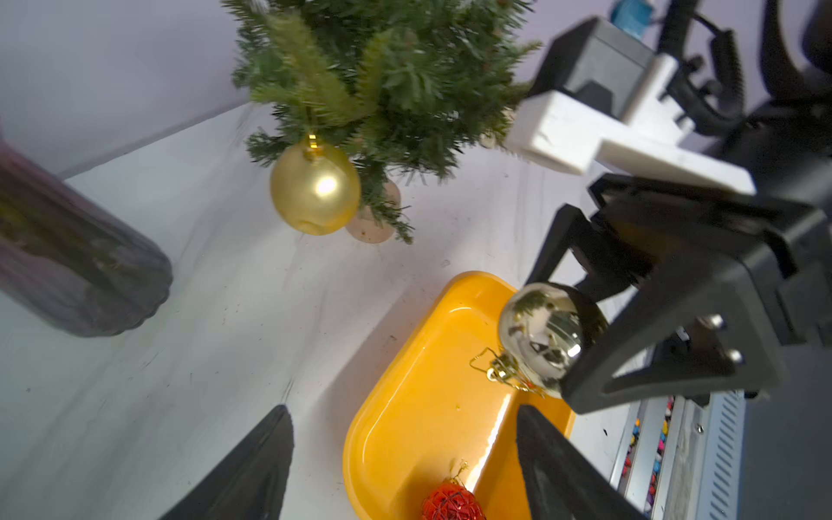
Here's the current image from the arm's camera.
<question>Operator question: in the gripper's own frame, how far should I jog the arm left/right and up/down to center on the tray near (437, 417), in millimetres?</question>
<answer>It's 30mm right and 196mm down in the gripper's frame.</answer>
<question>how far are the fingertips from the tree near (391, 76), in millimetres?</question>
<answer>That's about 154mm.</answer>
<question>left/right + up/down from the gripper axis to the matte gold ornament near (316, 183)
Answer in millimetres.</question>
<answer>You'd move 55mm left and 46mm up.</answer>
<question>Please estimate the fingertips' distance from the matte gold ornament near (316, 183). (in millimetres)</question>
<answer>It's 133mm.</answer>
